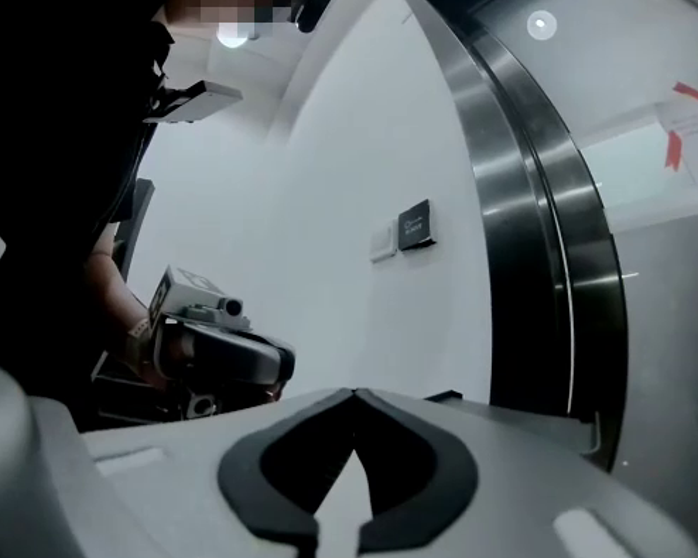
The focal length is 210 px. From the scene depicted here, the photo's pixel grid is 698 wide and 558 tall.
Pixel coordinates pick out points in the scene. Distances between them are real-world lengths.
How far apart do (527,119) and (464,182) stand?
6.59 inches

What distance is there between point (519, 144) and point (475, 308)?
24.4cm

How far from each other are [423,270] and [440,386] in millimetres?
208

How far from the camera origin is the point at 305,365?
73.3cm

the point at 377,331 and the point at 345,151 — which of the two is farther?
the point at 345,151

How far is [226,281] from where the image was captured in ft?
5.749

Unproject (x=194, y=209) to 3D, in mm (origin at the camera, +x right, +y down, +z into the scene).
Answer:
(-1428, -644, 1688)

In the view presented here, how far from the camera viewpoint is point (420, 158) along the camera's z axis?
0.443m

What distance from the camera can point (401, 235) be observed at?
43.7 cm

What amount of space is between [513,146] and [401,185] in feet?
0.924

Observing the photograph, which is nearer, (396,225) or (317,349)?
(396,225)

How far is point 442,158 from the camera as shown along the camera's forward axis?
38.7 cm

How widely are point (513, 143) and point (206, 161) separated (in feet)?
8.156

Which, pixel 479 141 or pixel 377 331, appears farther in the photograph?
pixel 377 331

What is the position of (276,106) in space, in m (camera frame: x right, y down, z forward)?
(-0.944, -2.220, 2.256)

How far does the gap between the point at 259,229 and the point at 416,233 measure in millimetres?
1891

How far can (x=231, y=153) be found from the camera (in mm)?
1914

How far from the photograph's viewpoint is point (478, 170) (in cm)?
26.5

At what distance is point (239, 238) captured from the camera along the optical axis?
186.1 centimetres

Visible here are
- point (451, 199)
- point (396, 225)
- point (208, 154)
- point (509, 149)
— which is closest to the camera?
point (509, 149)

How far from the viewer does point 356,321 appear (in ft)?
1.745

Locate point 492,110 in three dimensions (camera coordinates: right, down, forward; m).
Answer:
(0.222, -0.266, 0.245)

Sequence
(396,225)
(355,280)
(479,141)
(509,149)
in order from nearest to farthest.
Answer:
(509,149) < (479,141) < (396,225) < (355,280)
